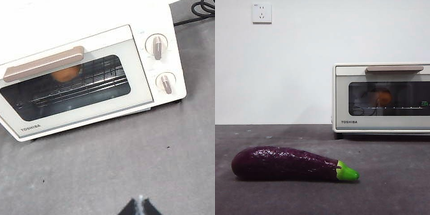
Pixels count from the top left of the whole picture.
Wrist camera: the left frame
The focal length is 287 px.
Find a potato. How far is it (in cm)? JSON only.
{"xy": [65, 74], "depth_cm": 49.7}
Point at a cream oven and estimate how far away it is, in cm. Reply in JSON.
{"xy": [76, 80], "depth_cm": 50.9}
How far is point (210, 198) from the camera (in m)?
0.443
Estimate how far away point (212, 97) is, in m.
0.575
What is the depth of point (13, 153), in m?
0.619
